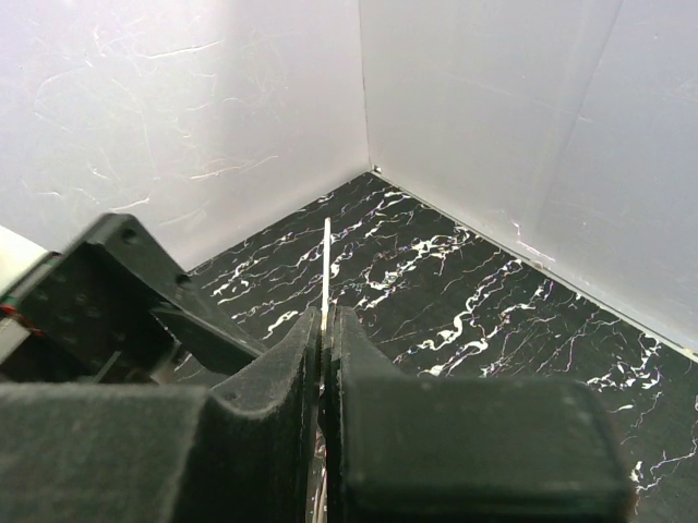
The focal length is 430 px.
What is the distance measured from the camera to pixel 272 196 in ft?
2.71

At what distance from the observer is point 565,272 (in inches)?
26.24

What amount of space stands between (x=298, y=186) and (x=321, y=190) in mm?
48

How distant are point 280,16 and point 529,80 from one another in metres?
0.38

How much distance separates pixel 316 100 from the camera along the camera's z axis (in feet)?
2.54

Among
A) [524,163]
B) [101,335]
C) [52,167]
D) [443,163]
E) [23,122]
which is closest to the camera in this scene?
[101,335]

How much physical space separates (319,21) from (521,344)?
1.948ft

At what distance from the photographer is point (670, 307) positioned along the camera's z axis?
0.57 meters

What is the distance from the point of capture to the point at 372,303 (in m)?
0.66

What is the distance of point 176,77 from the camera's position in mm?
603

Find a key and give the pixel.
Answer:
(326, 267)

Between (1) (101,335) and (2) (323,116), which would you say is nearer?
(1) (101,335)

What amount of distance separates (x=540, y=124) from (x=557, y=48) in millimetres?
99

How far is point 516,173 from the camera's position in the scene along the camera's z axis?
0.66m

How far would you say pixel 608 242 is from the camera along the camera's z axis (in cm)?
60.0

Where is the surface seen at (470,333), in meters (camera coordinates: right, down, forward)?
(0.171, 0.097, 0.607)

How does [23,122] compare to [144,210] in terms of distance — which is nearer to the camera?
[23,122]

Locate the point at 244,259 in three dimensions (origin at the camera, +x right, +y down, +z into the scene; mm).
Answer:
(-185, -10, 755)
